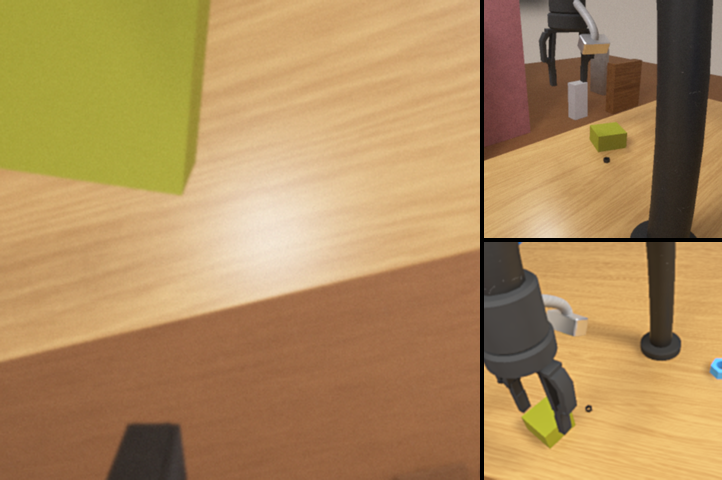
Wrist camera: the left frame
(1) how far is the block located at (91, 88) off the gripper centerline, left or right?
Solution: 6.7 centimetres left
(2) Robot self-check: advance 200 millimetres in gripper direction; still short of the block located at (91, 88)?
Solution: no
